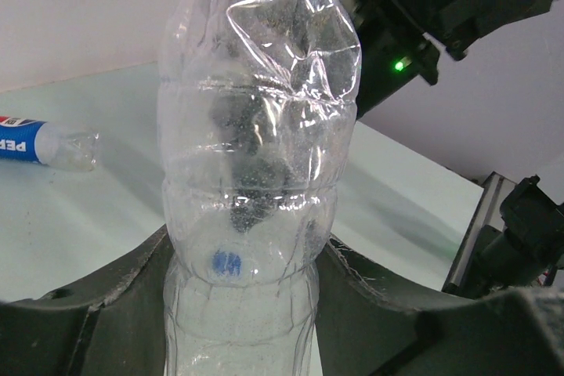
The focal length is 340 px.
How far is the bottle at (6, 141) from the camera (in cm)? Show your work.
True size ~ 5.2 cm
Endpoints: (5, 157), (9, 117)
Size in pixels = sqrt((9 - 5)**2 + (157 - 117)**2) = 40 px
Depth = focal length * true size / size in pixels = 340 * 5.2 / 40 = 44.2 cm
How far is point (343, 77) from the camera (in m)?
0.089
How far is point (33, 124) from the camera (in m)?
0.425
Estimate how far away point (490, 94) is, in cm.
64.3
